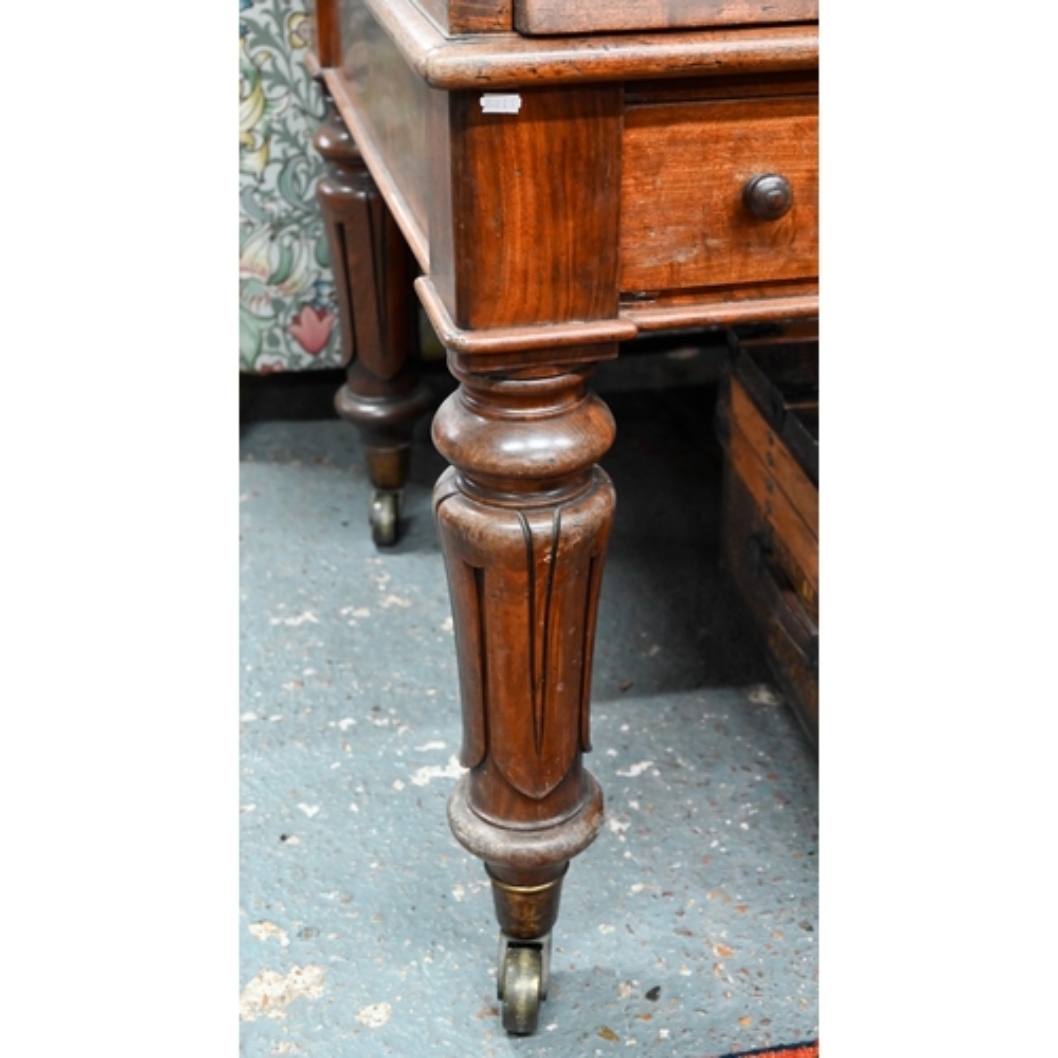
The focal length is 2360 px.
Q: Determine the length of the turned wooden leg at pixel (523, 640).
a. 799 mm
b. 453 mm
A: b.
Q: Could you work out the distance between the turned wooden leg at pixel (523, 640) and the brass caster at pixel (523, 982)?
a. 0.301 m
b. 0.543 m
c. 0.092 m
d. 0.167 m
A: a.
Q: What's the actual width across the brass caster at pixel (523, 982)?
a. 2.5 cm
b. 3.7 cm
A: b.
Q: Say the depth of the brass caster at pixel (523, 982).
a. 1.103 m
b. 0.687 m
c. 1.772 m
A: c.
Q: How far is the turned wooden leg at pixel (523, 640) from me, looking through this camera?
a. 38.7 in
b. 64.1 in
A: b.
